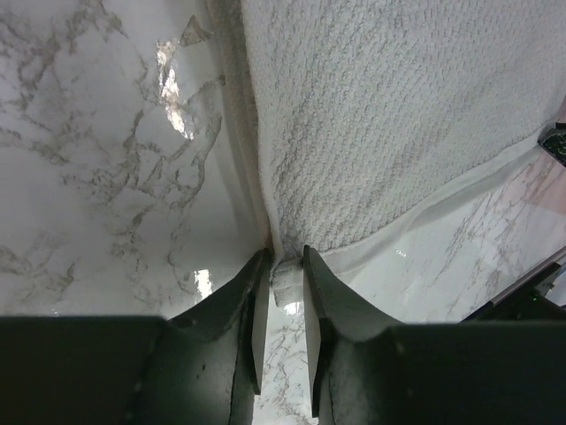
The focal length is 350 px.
**Question:** need to line the fingers up with the towel located at (393,105), which way, left or right?
**Answer:** Right, no doubt.

**Question:** Along the gripper's pointing direction, how far is the fingertip plane from the towel located at (393,105)? Measure in m.
**Answer:** Roughly 0.052 m.

